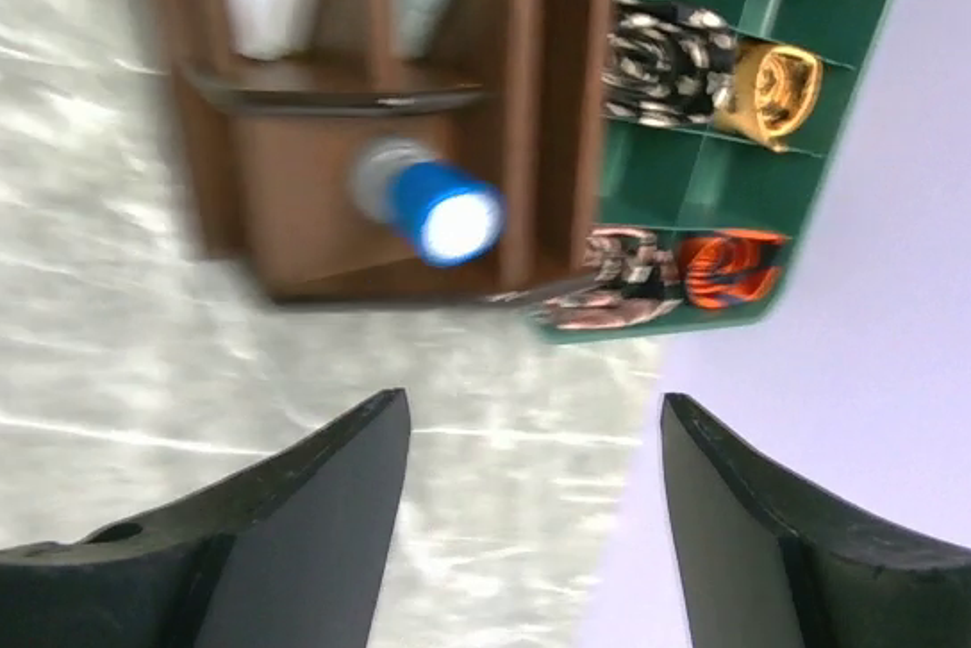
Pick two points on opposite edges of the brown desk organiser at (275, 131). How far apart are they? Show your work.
True size ≈ 17.4 cm
Opposite edges: (174, 98), (600, 98)
Size in pixels = 600 − 174 = 426 px
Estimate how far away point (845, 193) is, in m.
0.476
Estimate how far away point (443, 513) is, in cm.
52.0
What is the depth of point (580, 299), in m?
0.422
